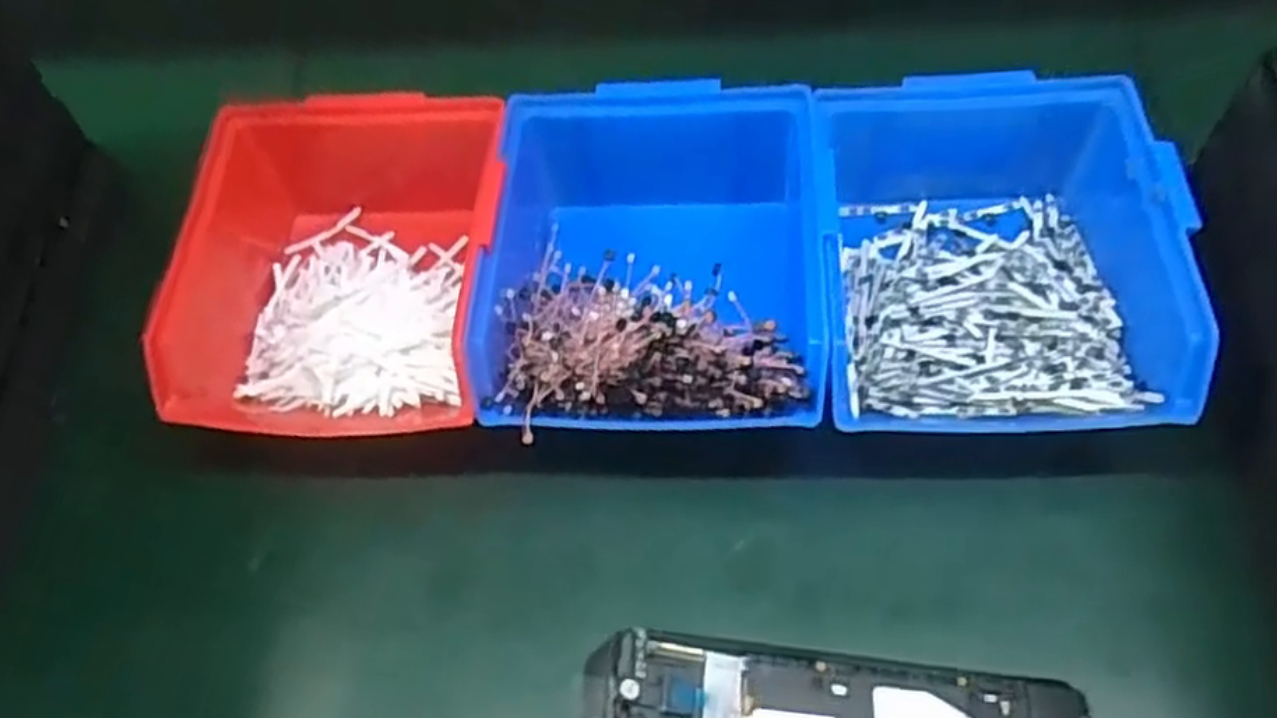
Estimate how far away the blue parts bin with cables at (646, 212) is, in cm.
37.0
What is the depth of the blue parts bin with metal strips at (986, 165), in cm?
36.3
